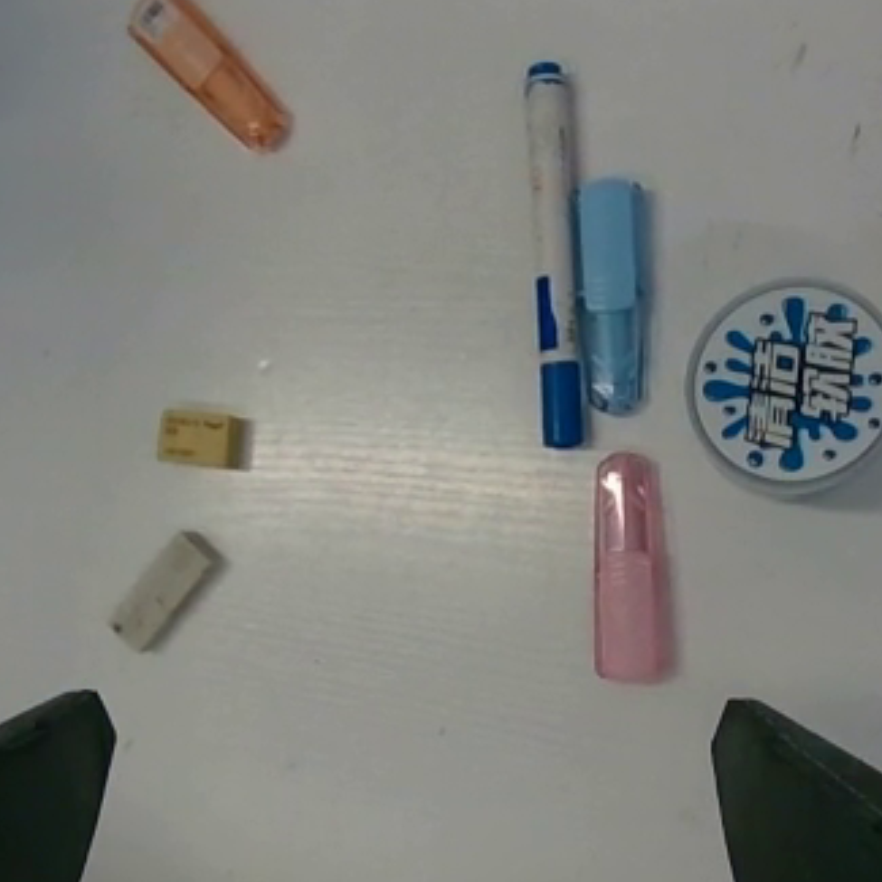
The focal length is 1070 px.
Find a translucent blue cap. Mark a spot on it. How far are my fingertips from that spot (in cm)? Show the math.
Where the fingertips would meet: pixel (405, 721), depth ≈ 14.9 cm
Translucent blue cap: pixel (614, 204), depth ≈ 38.8 cm
Ahead = object depth − fingertip depth = 38.8 − 14.9 = 23.9 cm
Right of the fingertips ≈ 6.7 cm
Down from the fingertips ≈ -15.8 cm
Straight-line distance = √(ahead² + right² + down²) = √(23.9² + 6.7² + (-15.8)²) = 29.4 cm
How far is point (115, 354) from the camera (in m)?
0.47
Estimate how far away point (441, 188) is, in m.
0.42
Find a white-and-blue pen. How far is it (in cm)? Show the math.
Location: (546, 82)
Edges: (546, 63), (564, 445)
Size in pixels = √((564 − 546)² + (445 − 63)²) = 382 px
Physical size ≈ 14.4 cm
Depth = focal length × physical size ÷ size in pixels = 1070 × 14.4 ÷ 382 = 40.3 cm
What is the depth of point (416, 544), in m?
0.43
